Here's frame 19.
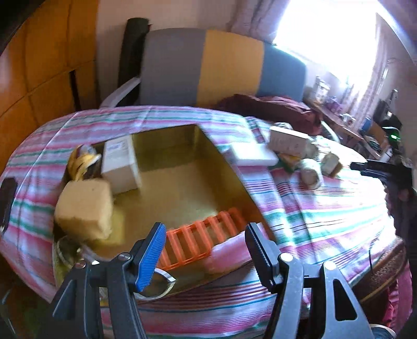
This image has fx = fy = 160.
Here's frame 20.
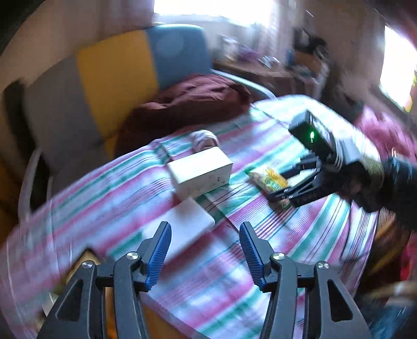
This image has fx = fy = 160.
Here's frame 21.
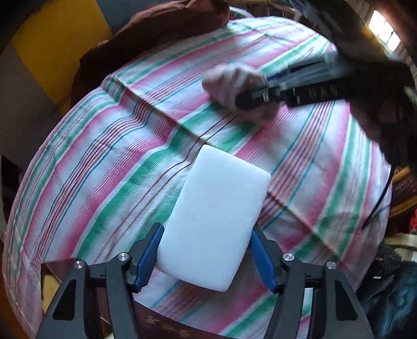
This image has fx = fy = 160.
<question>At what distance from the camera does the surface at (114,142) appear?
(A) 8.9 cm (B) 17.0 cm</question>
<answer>B</answer>
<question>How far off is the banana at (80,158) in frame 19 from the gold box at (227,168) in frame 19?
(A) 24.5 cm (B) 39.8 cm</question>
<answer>A</answer>
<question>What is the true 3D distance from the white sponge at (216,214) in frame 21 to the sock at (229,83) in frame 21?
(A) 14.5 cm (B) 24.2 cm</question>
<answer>A</answer>
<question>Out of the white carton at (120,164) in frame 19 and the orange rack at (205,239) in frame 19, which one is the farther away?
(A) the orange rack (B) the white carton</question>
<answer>B</answer>
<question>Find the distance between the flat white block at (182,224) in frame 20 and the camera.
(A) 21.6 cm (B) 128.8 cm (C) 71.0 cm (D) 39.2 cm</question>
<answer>A</answer>
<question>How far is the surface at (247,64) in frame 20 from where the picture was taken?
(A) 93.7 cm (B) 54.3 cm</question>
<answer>A</answer>
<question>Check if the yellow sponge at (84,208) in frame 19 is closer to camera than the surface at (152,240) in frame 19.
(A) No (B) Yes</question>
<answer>A</answer>
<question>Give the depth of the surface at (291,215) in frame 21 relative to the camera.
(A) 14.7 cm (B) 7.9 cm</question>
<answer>A</answer>
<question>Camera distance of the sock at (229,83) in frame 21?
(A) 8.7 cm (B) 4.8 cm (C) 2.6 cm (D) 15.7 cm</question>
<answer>D</answer>
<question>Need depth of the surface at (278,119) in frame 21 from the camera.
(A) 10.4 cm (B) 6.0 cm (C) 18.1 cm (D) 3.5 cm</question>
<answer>C</answer>
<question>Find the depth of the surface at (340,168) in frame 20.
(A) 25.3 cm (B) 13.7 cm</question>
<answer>B</answer>
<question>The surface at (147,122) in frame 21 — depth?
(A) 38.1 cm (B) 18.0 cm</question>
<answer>B</answer>
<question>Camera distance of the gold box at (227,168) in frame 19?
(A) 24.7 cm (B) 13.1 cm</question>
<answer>A</answer>
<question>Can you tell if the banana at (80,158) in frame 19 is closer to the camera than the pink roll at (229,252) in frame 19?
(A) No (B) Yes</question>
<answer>A</answer>
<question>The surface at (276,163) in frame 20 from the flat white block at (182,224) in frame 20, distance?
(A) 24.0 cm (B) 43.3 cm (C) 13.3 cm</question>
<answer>A</answer>
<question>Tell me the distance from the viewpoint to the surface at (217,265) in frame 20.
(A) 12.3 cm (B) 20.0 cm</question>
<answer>B</answer>
